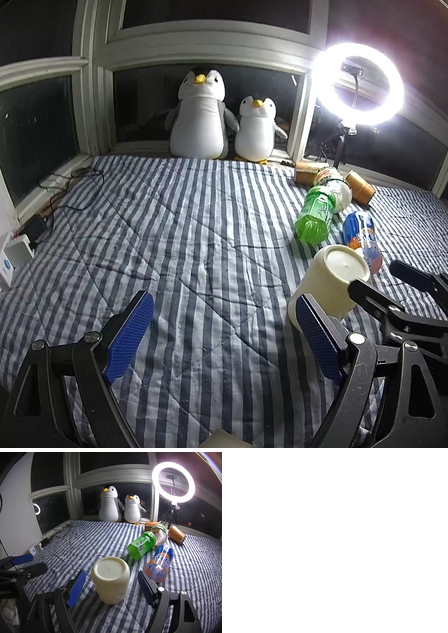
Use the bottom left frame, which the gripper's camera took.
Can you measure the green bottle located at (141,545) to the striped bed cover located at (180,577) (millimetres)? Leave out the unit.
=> 177
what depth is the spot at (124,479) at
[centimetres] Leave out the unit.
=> 46.4
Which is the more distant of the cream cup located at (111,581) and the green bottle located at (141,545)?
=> green bottle
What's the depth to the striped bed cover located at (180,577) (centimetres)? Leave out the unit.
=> 20.1
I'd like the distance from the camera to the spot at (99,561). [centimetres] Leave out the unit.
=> 16.3
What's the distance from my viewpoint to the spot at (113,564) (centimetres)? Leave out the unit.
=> 15.6
